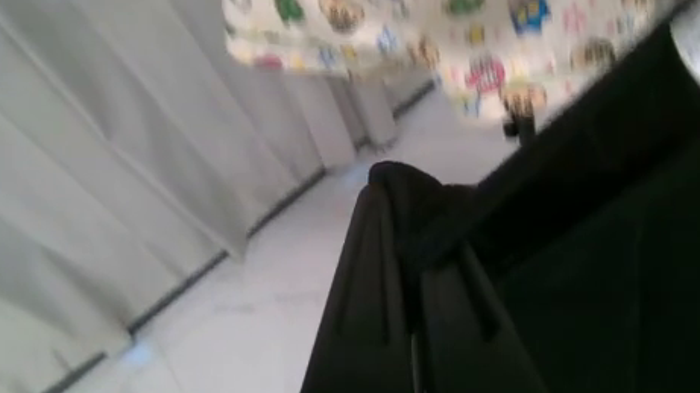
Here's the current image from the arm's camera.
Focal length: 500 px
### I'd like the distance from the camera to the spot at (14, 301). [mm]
Approx. 1089 mm.

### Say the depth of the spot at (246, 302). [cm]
Approx. 126.7 cm.

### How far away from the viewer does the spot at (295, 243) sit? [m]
Approx. 1.347 m.

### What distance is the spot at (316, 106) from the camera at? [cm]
Approx. 134.2 cm.

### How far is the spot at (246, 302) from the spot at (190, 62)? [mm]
Approx. 606 mm.

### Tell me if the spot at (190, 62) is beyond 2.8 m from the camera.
No.

